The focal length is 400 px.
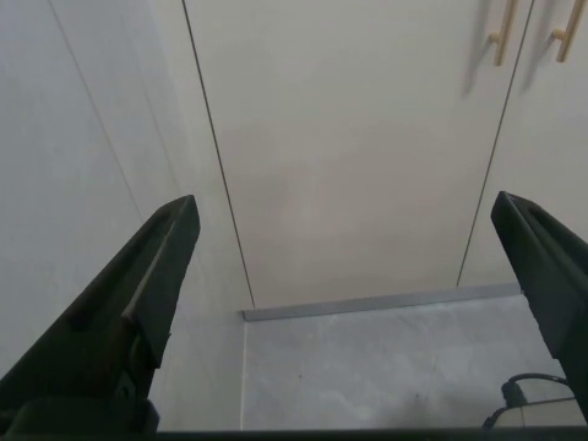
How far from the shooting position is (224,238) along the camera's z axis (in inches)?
26.10

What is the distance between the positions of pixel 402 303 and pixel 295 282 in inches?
10.37

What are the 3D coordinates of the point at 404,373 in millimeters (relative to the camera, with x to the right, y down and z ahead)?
(216, 296, 756)

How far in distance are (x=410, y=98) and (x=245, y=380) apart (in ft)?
1.911

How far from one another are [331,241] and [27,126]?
0.517m

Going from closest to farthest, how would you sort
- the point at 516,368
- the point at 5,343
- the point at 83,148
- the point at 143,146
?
1. the point at 5,343
2. the point at 83,148
3. the point at 143,146
4. the point at 516,368

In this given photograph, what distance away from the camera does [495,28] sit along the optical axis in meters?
0.448

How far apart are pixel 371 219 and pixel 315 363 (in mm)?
325

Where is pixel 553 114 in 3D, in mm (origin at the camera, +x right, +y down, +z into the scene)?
(357, -146, 525)

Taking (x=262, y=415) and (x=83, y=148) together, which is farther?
(x=262, y=415)

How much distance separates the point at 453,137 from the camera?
543 mm

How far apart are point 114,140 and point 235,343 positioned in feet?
1.721

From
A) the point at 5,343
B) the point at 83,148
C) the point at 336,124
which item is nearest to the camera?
the point at 5,343

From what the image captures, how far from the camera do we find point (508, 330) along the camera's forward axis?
794 mm

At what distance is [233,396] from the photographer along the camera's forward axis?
675 millimetres

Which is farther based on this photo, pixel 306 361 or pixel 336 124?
pixel 306 361

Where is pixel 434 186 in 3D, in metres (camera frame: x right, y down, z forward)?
(0.218, -0.052, 0.605)

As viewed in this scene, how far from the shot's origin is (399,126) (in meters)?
0.528

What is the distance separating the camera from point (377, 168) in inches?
22.69

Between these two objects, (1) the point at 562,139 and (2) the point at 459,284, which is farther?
(2) the point at 459,284

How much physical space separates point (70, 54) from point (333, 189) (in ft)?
1.336

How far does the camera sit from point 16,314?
0.190 meters

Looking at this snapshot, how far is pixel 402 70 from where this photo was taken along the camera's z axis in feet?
1.558
